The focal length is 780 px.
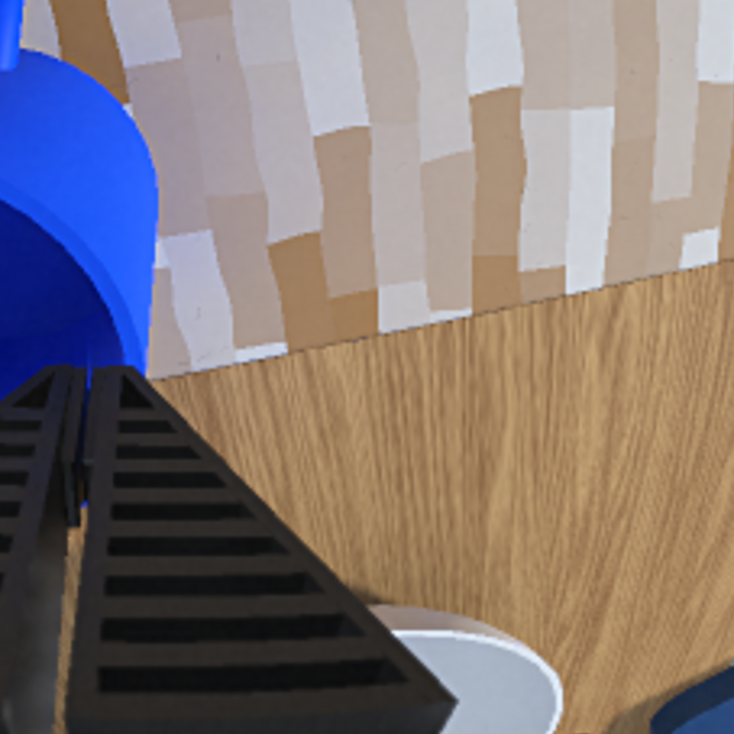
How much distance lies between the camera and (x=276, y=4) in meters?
0.17

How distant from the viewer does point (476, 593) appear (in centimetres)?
30.7

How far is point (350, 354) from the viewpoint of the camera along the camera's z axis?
0.23m

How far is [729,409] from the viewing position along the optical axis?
10.93 inches

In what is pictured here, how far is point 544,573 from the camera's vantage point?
12.16 inches

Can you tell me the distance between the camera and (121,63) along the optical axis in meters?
0.17

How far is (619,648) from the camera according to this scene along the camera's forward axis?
35.8 centimetres
